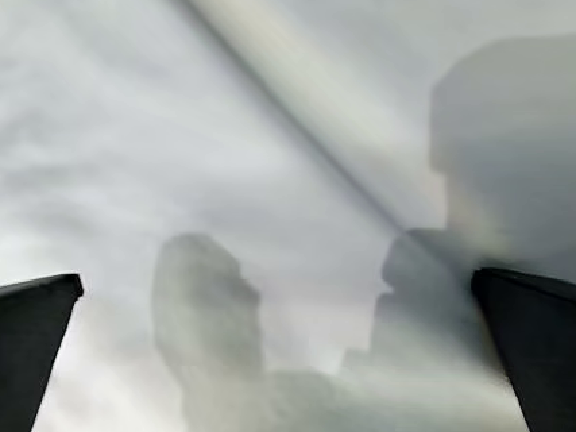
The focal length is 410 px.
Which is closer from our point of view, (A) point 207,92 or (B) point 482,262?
(B) point 482,262

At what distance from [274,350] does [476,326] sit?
0.168 feet

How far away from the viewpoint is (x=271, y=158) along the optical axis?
123 mm

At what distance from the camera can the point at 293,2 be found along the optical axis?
0.443 feet

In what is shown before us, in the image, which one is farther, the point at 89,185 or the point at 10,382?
the point at 89,185

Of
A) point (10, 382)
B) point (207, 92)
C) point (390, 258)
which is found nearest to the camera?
point (10, 382)

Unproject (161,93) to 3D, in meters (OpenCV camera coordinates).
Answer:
(-0.043, -0.041, 0.149)

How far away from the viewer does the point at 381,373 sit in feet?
0.32

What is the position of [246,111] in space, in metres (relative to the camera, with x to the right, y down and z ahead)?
(-0.013, -0.031, 0.132)

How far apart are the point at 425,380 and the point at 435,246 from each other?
0.03 m

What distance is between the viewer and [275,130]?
12.5 centimetres

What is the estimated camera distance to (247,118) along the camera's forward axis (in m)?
0.13

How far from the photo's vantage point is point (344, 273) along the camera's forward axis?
4.16 inches

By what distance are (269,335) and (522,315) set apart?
0.06m

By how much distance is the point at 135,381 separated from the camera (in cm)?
11.7

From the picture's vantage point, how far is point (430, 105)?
107 mm

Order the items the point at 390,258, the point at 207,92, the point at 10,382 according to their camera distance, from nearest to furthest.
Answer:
the point at 10,382 < the point at 390,258 < the point at 207,92

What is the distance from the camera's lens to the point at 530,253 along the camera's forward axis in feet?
0.29

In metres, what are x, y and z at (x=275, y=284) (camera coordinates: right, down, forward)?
(-0.003, 0.019, 0.111)

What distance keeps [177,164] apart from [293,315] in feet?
0.21

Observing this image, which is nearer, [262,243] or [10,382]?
[10,382]

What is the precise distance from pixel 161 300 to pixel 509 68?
0.367 ft

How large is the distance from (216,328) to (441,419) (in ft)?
0.21
